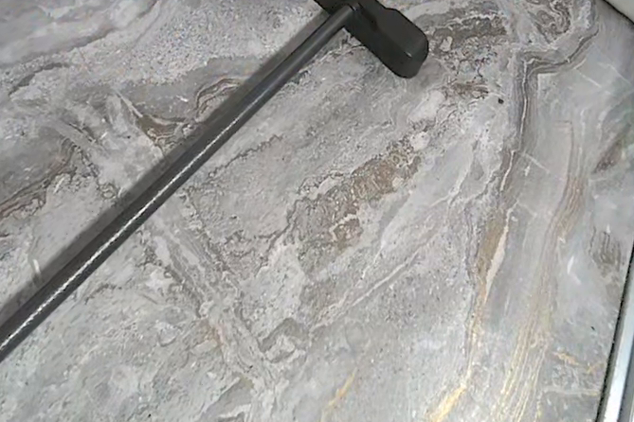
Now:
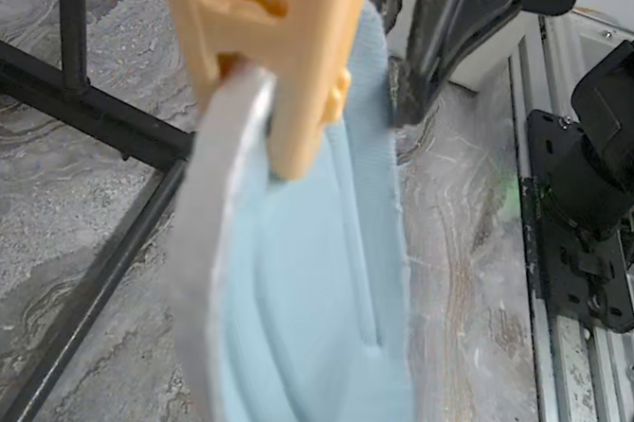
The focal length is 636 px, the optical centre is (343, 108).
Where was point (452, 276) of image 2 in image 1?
[567, 188]
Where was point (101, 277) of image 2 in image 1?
[262, 84]
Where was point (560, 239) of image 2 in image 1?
out of view
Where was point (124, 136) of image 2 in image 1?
out of view
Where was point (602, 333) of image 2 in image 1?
out of view
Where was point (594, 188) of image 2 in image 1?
out of view
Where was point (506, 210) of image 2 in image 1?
out of view
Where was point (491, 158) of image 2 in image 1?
out of view
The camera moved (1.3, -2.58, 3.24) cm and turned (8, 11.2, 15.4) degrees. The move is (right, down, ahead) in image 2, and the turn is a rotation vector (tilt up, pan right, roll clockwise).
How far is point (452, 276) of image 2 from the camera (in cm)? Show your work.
Match in image 1: (567, 188)
Lens distortion: small, but non-square pixels can throw off triangulation
Depth by eye ≈ 46.8 cm
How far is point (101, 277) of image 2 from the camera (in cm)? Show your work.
Match in image 1: (262, 84)
Lens distortion: small, but non-square pixels can throw off triangulation
Depth by eye ≈ 38.2 cm
